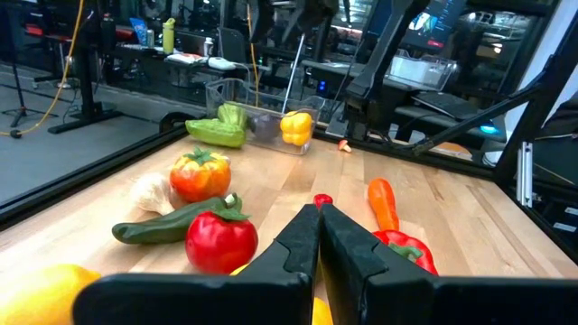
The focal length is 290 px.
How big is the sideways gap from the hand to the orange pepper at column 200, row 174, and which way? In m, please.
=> Left 0.13 m.
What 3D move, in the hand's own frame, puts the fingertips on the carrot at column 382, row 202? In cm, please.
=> Right 13 cm / down 15 cm / forward 31 cm.
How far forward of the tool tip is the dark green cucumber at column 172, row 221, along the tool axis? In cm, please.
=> Approx. 19 cm.
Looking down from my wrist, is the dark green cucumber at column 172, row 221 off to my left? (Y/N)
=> Y.
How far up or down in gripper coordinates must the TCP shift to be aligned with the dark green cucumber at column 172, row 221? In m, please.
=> Down 0.12 m.
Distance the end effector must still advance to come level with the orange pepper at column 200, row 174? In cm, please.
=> Approx. 26 cm.
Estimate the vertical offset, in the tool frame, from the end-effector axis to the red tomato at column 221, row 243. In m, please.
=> Down 0.11 m.
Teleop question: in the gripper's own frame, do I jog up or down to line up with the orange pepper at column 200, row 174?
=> Down.
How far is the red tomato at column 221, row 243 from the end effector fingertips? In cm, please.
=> Approx. 19 cm.
